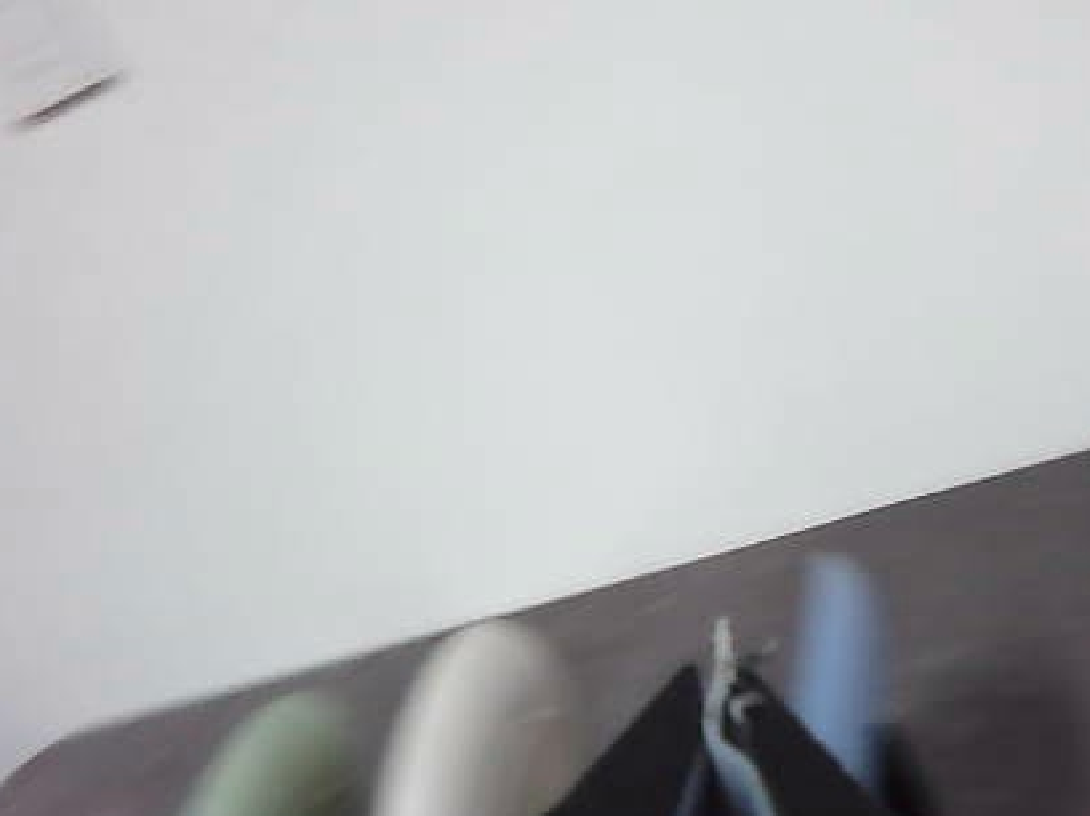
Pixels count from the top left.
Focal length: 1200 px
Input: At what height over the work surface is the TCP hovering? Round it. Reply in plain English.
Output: The tool tip's height over the work surface is 33 centimeters.
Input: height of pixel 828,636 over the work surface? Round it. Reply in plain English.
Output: Relative to the work surface, the height of pixel 828,636 is 18 centimeters.
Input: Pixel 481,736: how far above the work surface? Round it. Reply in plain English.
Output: Measured up from the work surface, pixel 481,736 is at 16 centimeters.
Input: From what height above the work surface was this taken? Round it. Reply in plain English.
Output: The camera is 41 centimeters above the work surface.
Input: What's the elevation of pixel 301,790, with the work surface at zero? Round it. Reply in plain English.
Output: Relative to the work surface, the height of pixel 301,790 is 13 centimeters.
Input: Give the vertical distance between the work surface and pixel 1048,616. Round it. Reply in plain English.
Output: Measured up from the work surface, pixel 1048,616 is at 0 centimeters.
